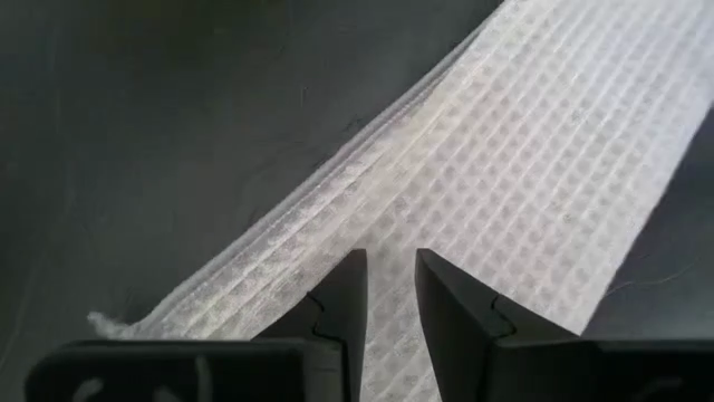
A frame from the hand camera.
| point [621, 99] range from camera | 5.8 inches |
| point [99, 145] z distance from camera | 4.5 inches |
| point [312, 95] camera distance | 5.1 inches |
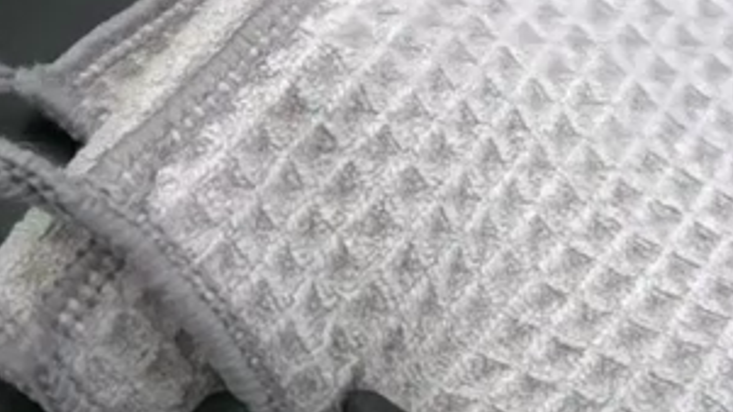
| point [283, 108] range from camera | 4.7 inches |
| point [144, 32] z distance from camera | 4.7 inches |
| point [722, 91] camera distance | 6.2 inches |
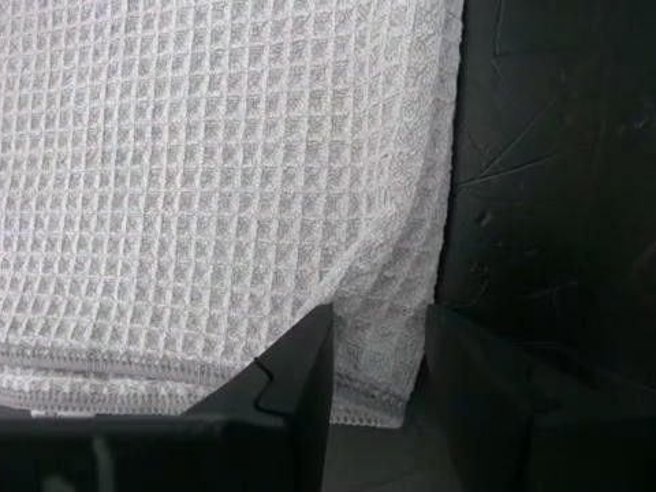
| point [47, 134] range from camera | 6.1 inches |
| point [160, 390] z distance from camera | 5.4 inches |
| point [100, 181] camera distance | 5.9 inches |
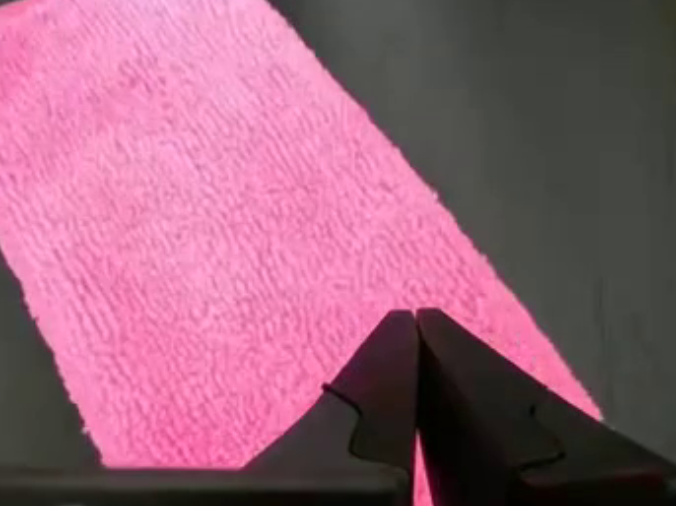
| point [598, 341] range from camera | 5.5 inches |
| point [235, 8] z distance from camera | 7.2 inches |
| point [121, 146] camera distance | 6.6 inches |
